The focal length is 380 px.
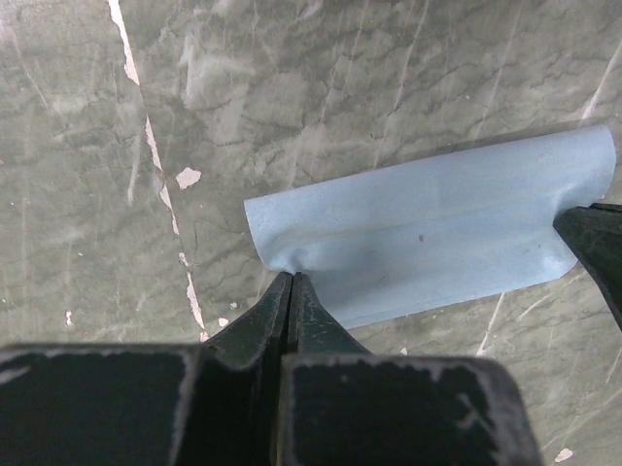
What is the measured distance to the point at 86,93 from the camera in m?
0.122

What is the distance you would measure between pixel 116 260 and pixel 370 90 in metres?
0.112

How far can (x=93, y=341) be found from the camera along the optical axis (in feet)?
0.499

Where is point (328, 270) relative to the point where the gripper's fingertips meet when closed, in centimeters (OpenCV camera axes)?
(0.6, -0.5, 0.1)

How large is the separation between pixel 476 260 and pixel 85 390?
0.500 ft

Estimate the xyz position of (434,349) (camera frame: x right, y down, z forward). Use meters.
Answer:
(0.057, 0.052, 0.173)

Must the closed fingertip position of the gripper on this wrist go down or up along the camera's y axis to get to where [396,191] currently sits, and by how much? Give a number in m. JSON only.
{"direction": "up", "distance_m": 0.035}

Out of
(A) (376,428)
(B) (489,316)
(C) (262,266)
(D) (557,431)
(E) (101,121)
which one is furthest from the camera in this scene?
(D) (557,431)

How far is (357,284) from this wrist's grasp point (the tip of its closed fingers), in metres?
0.018

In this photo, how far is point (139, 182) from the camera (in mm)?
133

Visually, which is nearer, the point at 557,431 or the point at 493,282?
the point at 493,282

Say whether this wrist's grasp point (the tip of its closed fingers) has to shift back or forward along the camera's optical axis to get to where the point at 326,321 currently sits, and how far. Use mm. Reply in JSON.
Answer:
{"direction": "back", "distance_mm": 55}

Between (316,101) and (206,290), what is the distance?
0.272 ft

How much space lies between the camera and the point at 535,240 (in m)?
0.155

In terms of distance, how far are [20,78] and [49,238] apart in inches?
2.11

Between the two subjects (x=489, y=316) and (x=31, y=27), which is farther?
(x=489, y=316)

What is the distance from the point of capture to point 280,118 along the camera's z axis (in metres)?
0.132

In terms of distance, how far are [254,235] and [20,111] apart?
0.280ft

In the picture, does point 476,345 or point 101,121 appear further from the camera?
point 476,345

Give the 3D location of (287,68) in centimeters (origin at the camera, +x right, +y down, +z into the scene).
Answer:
(-0.8, -5.6, 12.7)

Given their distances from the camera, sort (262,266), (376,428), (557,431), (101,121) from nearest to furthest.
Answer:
(376,428) < (101,121) < (262,266) < (557,431)

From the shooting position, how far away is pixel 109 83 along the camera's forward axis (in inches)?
4.80

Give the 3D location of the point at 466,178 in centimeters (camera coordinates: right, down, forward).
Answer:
(5.9, -2.2, 14.2)

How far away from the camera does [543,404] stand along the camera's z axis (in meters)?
0.193

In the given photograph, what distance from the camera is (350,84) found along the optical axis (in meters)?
0.131

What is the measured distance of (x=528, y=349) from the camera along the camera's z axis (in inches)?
7.08
